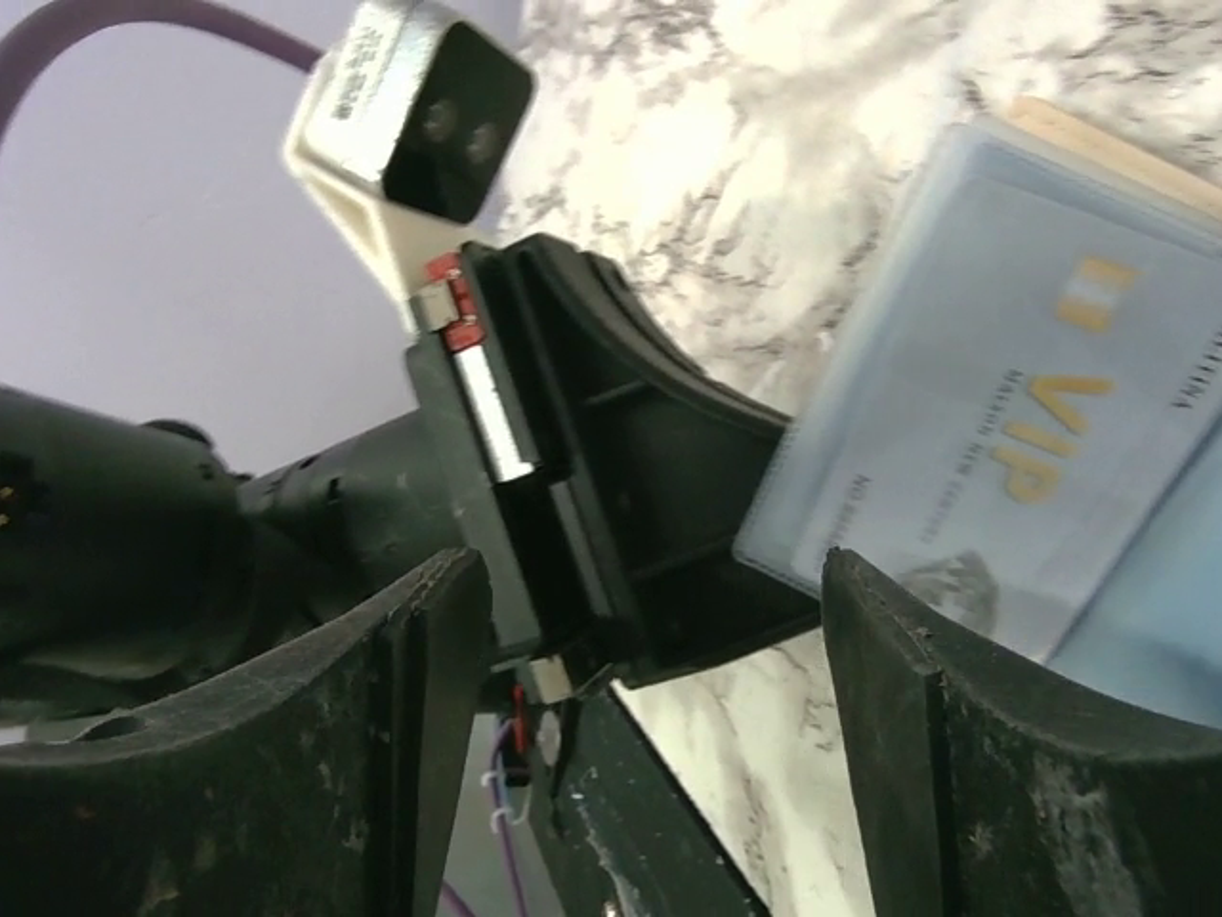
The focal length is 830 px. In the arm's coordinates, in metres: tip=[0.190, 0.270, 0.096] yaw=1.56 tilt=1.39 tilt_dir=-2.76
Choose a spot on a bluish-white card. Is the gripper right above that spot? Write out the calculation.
Bluish-white card: at (1077, 335)
Going straight down, the gripper lands at: (1002, 588)
Offset right in the picture ~ 0.049 m
Offset up in the picture ~ 0.037 m
Picture right, in the arm's axes = (cos(yaw), sin(yaw)) = (cos(1.56), sin(1.56)) = (0.011, 1.000)
Picture up, in the arm's axes = (-sin(yaw), cos(yaw)) = (-1.000, 0.011)
Move = offset right * picture right + offset up * picture up = 0.049 * (0.011, 1.000) + 0.037 * (-1.000, 0.011) = (-0.036, 0.049) m
Goal = tip + move = (0.190, 0.270) + (-0.036, 0.049) = (0.154, 0.319) m
Length of the move = sqrt((-0.036)**2 + 0.049**2) = 0.061 m
Lined up (within 0.02 m)? 0.061 >= 0.02, so no
